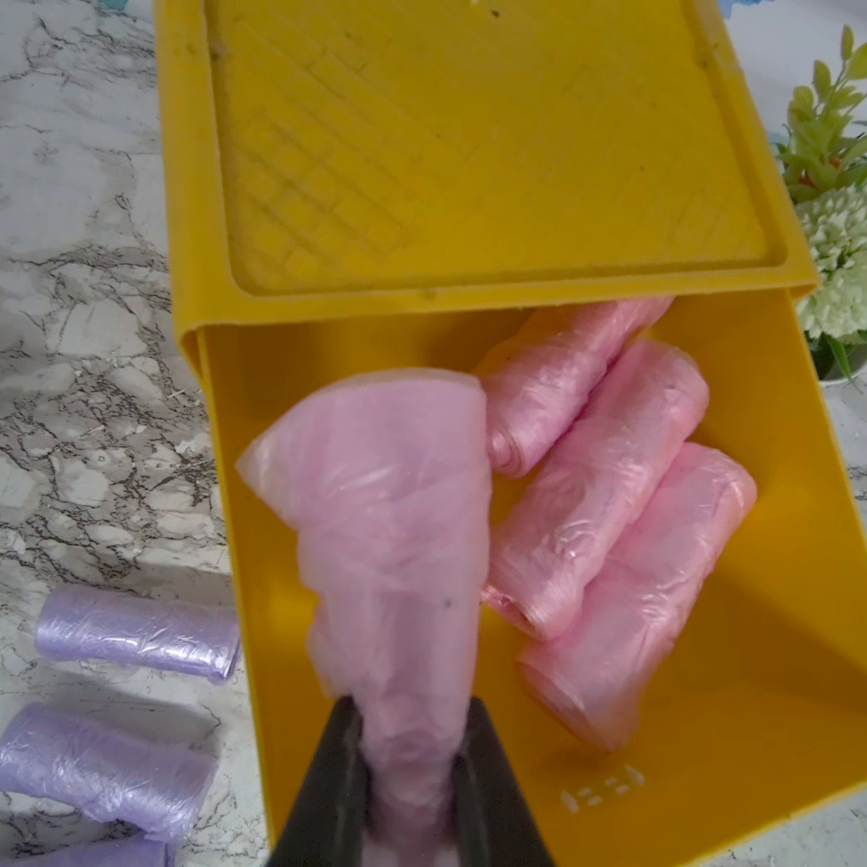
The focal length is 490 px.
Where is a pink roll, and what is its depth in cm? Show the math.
Location: (587, 495)
Edges: (506, 617), (677, 349)
Apparent span = sqrt((677 - 506)**2 + (617 - 349)**2) = 318 px
Real span ~ 10.7 cm
Depth = focal length * real span / apparent span = 490 * 10.7 / 318 = 16.5 cm
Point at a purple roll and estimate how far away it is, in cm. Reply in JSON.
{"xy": [96, 624], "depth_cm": 25.5}
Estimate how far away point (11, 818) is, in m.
0.254
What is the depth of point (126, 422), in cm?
31.1
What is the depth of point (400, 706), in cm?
7.2
